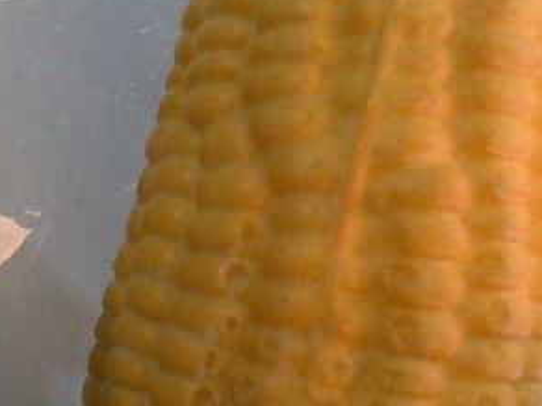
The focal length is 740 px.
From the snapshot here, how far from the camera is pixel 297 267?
66mm

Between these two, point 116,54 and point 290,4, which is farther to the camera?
point 116,54

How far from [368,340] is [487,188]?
17mm

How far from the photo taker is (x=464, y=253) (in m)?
0.067

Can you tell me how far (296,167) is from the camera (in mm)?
68

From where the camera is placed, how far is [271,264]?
0.219 ft

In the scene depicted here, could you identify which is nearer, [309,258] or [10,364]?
[309,258]

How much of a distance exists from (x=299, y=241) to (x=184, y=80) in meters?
0.023

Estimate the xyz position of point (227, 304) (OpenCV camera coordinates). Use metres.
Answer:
(-0.004, 0.009, 0.068)

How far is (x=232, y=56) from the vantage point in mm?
74

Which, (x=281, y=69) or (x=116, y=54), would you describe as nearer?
(x=281, y=69)

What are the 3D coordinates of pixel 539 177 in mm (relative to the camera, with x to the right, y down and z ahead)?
(23, -2, 70)

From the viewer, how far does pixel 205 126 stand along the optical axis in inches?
2.89

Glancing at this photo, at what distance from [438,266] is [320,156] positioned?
1.4 centimetres

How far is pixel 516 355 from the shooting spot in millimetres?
69

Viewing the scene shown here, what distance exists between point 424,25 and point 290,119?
14 millimetres

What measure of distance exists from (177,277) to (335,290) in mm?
15

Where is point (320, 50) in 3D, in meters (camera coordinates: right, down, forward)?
(0.004, -0.014, 0.070)

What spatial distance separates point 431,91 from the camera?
0.068 m

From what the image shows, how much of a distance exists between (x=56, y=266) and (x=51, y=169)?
0.015 meters

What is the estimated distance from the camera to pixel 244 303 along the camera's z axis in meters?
0.067
